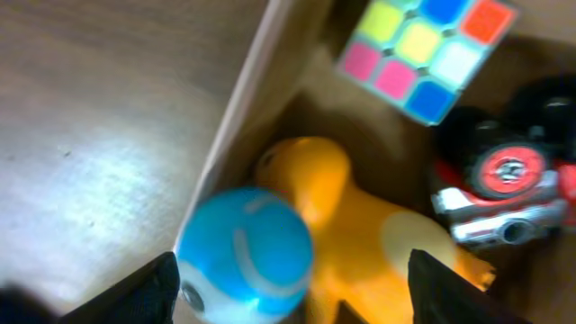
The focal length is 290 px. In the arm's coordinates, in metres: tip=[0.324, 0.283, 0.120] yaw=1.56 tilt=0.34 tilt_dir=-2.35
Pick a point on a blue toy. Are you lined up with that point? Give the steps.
Blue toy: pixel (245, 247)
Going straight down, the gripper lands at: (307, 219)
Error right in the picture: about -0.022 m
Error up in the picture: about -0.005 m
Picture right, in the arm's axes = (cos(yaw), sin(yaw)) = (cos(1.56), sin(1.56)) = (0.011, 1.000)
Picture up, in the arm's axes = (-sin(yaw), cos(yaw)) = (-1.000, 0.011)
Move = error right * picture right + error up * picture up = -0.022 * (0.011, 1.000) + (-0.005) * (-1.000, 0.011) = (0.005, -0.022) m
Goal = tip + move = (0.324, 0.283) + (0.005, -0.022) = (0.329, 0.261) m
Length of the move = sqrt(0.005^2 + (-0.022)^2) = 0.023 m
Lined up (within 0.02 m)? 0.023 >= 0.02, so no
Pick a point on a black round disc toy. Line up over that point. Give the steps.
Black round disc toy: pixel (499, 161)
Going straight down, the gripper lands at: (307, 219)
Error right in the picture: about 0.082 m
Error up in the picture: about 0.028 m
Picture right, in the arm's axes = (cos(yaw), sin(yaw)) = (cos(1.56), sin(1.56)) = (0.011, 1.000)
Picture up, in the arm's axes = (-sin(yaw), cos(yaw)) = (-1.000, 0.011)
Move = error right * picture right + error up * picture up = 0.082 * (0.011, 1.000) + 0.028 * (-1.000, 0.011) = (-0.027, 0.082) m
Goal = tip + move = (0.324, 0.283) + (-0.027, 0.082) = (0.297, 0.365) m
Length of the move = sqrt((-0.027)^2 + 0.082^2) = 0.086 m
Lined up to begin with (within 0.02 m)? 0.086 >= 0.02, so no
